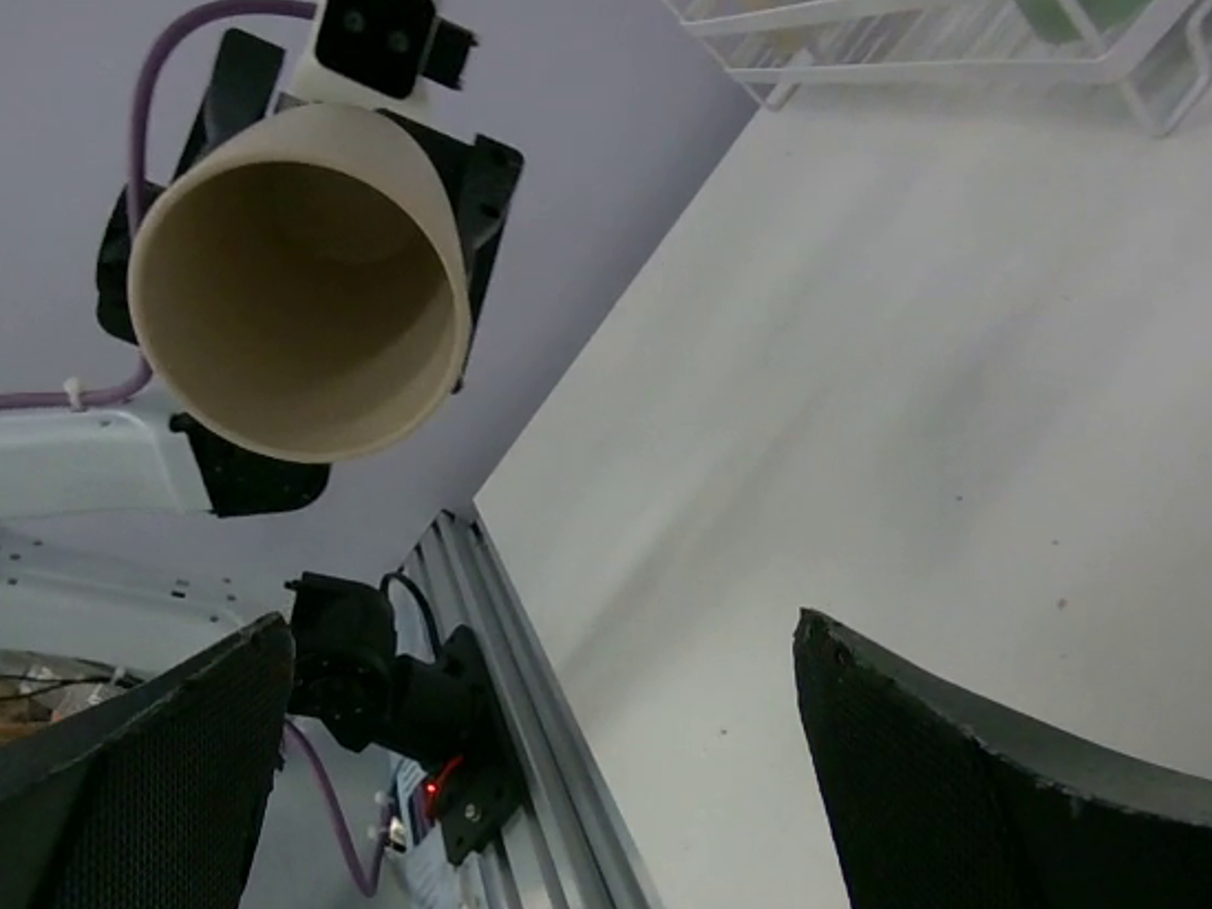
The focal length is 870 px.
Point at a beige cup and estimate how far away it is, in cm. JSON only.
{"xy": [299, 283], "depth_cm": 26.9}
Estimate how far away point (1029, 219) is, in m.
0.41
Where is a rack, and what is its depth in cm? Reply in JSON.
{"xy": [1069, 25], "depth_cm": 36.6}
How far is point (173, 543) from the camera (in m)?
0.82
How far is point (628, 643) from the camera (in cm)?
50.5
